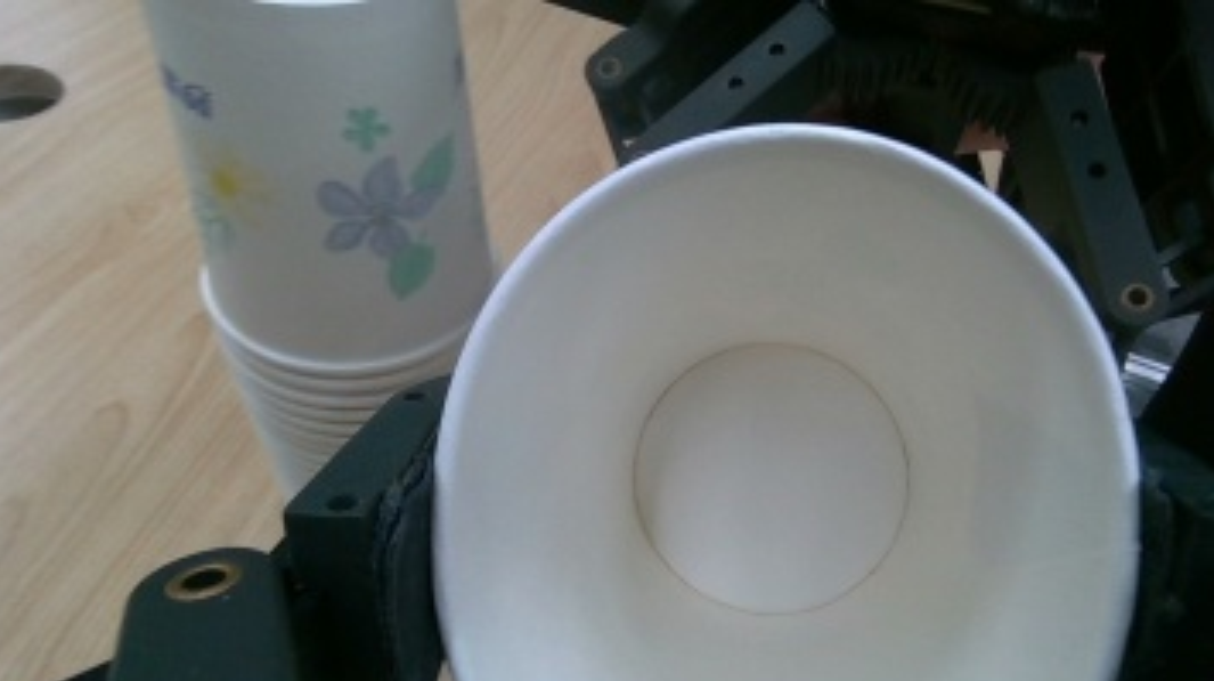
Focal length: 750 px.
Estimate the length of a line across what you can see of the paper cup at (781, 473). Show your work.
Actual size ≈ 7.0 cm
Edges: (439, 473), (1137, 473)
Apparent size = 1137 - 439 = 698 px
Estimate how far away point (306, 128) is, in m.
0.135
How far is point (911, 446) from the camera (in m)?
0.117
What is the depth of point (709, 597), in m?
0.130
